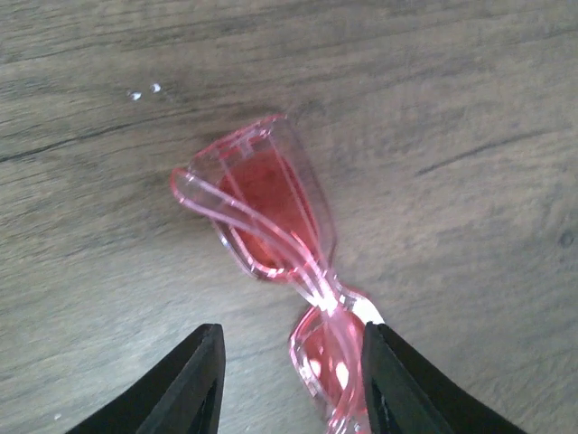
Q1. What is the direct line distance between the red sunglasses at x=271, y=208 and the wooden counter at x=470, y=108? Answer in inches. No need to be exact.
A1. 4 in

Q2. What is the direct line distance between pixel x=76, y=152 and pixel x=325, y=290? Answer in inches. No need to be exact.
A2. 4 in

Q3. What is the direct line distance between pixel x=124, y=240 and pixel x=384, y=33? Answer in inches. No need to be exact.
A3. 5 in

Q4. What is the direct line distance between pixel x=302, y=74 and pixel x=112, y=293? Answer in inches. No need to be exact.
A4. 5 in

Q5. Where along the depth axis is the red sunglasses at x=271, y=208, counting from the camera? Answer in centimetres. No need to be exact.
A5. 14 cm

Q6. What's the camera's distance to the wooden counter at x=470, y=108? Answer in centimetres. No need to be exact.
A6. 15 cm

